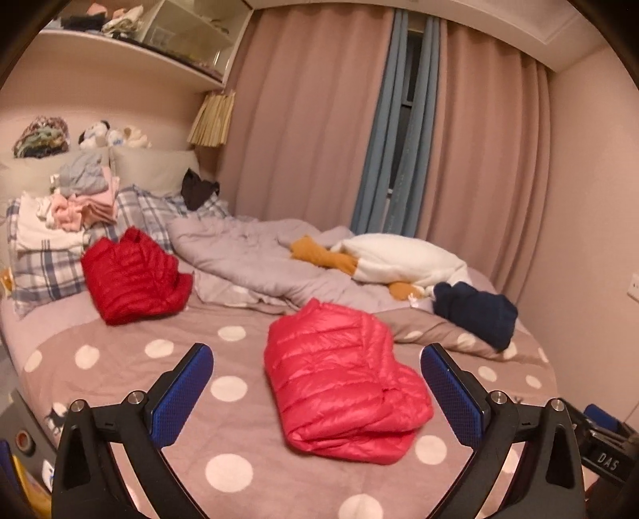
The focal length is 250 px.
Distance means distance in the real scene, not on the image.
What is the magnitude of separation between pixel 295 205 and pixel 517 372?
144.7 cm

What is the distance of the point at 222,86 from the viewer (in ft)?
4.063

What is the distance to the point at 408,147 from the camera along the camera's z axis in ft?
4.031

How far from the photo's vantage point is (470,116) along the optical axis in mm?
1050

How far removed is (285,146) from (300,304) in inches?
44.79

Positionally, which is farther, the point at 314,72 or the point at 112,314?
the point at 314,72

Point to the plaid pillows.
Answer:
(40, 264)

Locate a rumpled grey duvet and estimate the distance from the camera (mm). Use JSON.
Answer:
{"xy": [248, 260], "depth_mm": 896}

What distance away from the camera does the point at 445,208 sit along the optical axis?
49.85 inches

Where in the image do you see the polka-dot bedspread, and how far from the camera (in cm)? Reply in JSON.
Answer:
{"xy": [120, 359], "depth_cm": 37.0}

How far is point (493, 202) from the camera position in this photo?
1174mm

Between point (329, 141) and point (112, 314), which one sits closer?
point (112, 314)

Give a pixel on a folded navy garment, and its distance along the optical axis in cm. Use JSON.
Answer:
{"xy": [475, 311], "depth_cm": 65.2}

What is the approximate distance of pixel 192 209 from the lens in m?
1.153

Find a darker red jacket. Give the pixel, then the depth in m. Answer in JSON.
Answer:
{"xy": [134, 280], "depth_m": 0.529}

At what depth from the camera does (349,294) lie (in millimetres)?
723

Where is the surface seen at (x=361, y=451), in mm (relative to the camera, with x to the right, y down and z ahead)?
(65, 266, 300)

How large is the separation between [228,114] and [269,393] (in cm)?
158.5

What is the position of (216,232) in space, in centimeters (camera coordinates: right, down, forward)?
(-45.5, -18.7, 102.8)

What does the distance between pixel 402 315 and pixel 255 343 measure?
1.313ft

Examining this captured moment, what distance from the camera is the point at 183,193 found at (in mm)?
1158

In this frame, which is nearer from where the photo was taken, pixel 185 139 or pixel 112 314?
pixel 112 314
